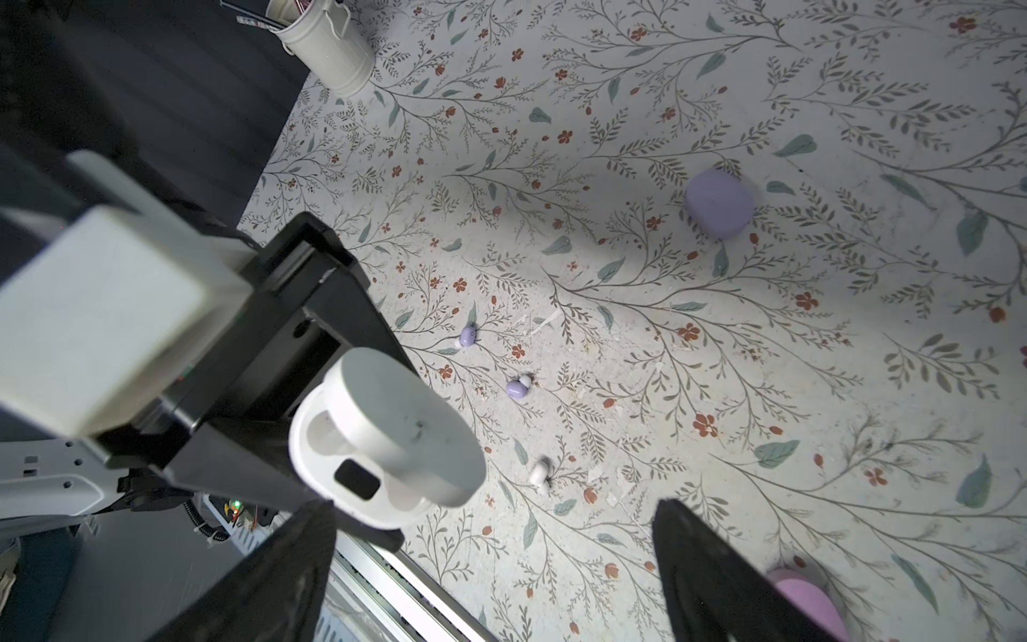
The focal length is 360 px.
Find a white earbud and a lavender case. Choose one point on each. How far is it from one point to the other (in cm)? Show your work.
White earbud: pixel (539, 472), depth ≈ 33.6 cm
Lavender case: pixel (719, 203), depth ≈ 31.3 cm
Gap across the image ≈ 27.5 cm
Depth gap = 33.6 − 31.3 = 2.3 cm
Total distance = √(gap across the image² + depth gap²) = √(27.5² + 2.3²) = 27.6 cm
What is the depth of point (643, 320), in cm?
34.2
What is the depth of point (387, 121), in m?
0.53
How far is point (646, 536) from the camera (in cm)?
30.6
